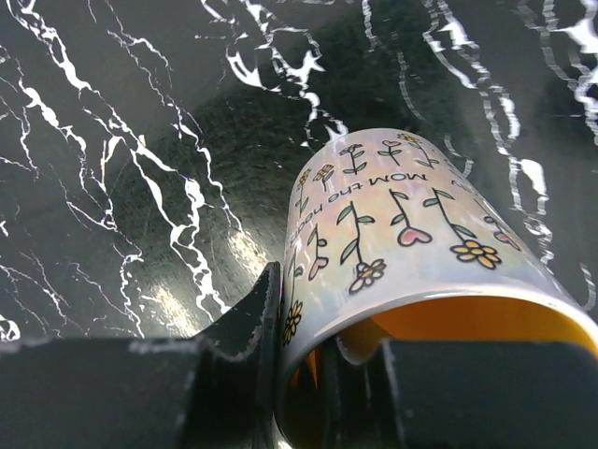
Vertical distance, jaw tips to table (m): 0.11
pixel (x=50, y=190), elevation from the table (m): 0.00
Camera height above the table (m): 0.24
